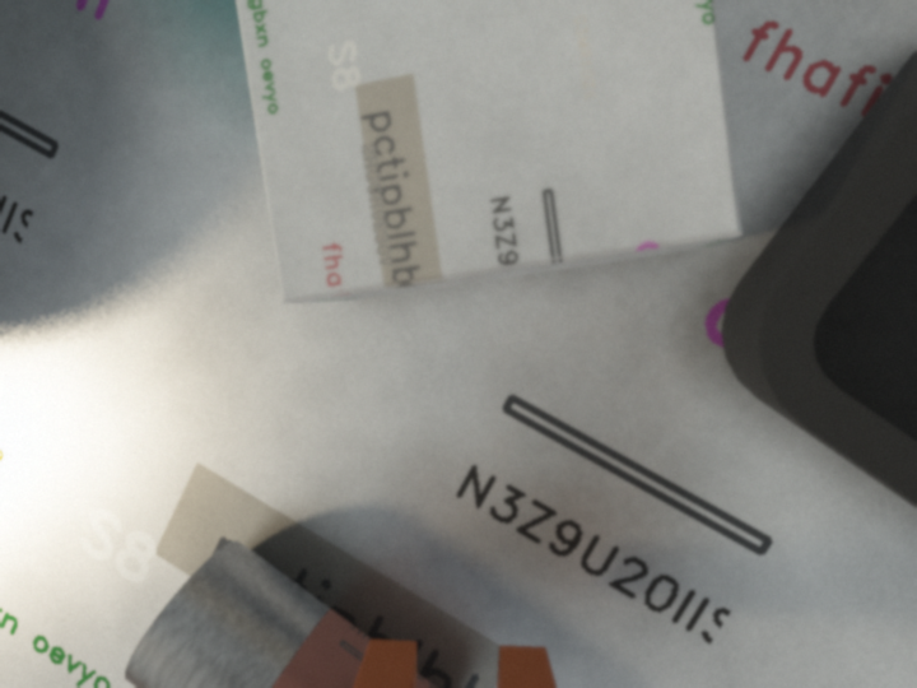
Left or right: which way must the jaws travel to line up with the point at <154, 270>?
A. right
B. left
B. left
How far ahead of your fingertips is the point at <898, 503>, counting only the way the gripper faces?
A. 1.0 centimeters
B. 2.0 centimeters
B. 2.0 centimeters
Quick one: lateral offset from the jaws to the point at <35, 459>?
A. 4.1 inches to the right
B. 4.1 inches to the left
B. 4.1 inches to the left
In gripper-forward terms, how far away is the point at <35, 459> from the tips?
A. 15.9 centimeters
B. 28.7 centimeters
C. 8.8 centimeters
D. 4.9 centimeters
D. 4.9 centimeters
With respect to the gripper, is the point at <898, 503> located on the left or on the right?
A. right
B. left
A. right
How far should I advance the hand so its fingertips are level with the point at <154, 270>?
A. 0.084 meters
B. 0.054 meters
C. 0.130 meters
B. 0.054 meters
